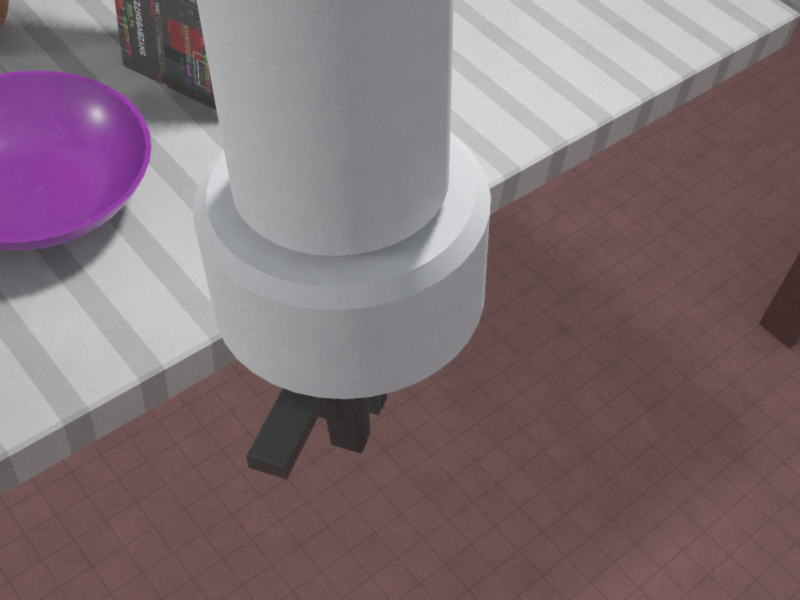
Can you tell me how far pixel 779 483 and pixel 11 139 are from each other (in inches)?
47.36

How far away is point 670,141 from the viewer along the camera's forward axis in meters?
1.913

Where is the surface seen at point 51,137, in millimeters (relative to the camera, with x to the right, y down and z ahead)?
(-198, -92, 607)

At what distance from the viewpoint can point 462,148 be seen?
0.257 m

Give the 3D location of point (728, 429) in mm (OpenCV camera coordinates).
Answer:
(471, 186, 1531)

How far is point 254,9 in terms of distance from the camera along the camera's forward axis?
186 millimetres

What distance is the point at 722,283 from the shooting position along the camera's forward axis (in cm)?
170.8

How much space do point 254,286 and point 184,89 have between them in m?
0.445

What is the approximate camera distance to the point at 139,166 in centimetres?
57.2

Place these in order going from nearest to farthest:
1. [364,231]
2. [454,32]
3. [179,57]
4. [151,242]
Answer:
[364,231] → [151,242] → [179,57] → [454,32]

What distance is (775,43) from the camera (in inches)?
30.37

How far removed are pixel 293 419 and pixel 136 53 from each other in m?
0.453

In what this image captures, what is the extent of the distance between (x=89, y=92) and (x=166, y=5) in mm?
66

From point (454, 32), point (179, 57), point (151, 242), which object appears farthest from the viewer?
point (454, 32)

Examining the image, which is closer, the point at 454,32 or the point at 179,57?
the point at 179,57

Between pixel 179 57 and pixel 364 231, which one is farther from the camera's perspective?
pixel 179 57

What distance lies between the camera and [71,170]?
59.7 centimetres

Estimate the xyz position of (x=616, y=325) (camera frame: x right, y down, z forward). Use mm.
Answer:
(331, 39, 1633)

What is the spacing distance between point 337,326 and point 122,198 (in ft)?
1.131

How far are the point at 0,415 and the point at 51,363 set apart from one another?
0.035 meters

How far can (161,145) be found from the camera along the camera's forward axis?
62.2cm

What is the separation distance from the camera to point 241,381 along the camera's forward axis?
4.941ft

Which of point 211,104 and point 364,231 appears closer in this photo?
point 364,231
